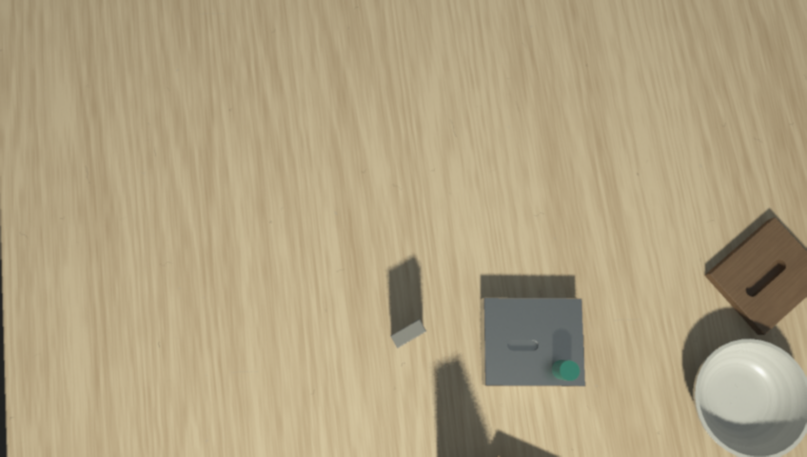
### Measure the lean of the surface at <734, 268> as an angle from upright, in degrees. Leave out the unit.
90

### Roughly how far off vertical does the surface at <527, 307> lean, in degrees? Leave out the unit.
90

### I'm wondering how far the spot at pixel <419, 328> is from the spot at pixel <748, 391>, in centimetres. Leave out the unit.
29.6

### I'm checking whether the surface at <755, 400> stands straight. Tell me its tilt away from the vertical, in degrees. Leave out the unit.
90

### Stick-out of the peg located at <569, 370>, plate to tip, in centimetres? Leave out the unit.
2.8

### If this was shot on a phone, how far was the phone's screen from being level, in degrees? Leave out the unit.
10

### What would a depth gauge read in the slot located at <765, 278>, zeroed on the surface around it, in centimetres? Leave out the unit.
0.9

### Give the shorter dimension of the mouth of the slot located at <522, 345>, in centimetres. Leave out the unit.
0.9

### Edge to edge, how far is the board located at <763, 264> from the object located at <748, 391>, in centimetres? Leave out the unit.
1.5

